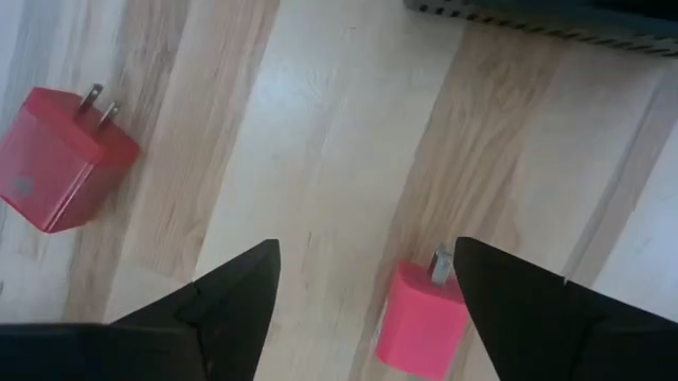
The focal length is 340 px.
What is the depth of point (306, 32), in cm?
17.1
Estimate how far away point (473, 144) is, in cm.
17.1
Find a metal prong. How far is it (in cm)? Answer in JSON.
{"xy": [97, 88], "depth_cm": 18.2}
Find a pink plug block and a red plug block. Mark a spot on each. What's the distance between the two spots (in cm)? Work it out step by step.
Pink plug block: at (427, 312), depth ~ 15.1 cm
Red plug block: at (69, 152), depth ~ 16.1 cm
Gap across the image ~ 18.2 cm
Depth gap = 16.1 - 15.1 = 1.0 cm
Total distance = sqrt(gap across the image**2 + depth gap**2) = sqrt(18.2**2 + 1.0**2) = 18.2 cm
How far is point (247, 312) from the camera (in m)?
0.08
